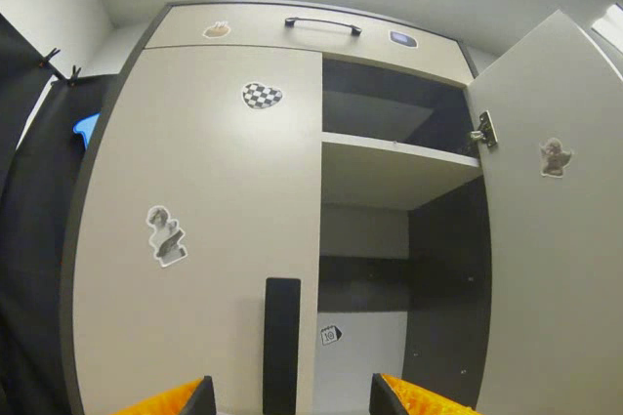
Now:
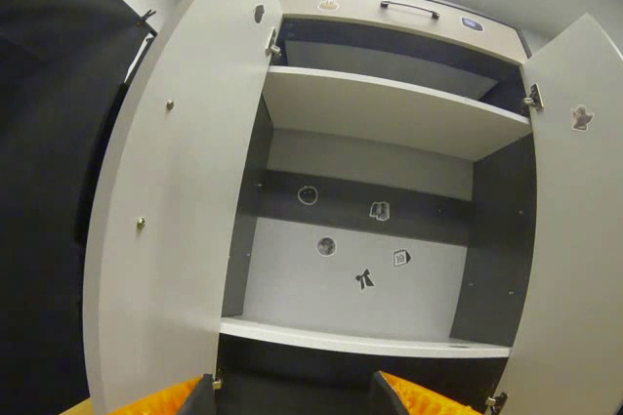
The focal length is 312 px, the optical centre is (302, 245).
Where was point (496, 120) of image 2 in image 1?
[435, 165]
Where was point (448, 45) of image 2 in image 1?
[372, 69]
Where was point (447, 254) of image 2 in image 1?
[384, 323]
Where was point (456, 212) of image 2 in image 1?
[390, 274]
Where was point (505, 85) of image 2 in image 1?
[443, 114]
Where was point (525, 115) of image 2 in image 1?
[473, 155]
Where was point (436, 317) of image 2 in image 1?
hidden
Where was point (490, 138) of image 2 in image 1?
[428, 183]
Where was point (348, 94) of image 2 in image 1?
hidden
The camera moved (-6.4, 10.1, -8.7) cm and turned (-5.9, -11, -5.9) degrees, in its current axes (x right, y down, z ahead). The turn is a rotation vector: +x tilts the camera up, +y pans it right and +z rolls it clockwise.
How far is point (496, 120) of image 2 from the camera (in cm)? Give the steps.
Same point in image 1: (435, 165)
Lens distortion: too large to triangulate
Depth ≈ 40.1 cm
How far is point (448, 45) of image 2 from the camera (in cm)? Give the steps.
Same point in image 1: (372, 69)
Lens distortion: too large to triangulate
Depth ≈ 39.3 cm
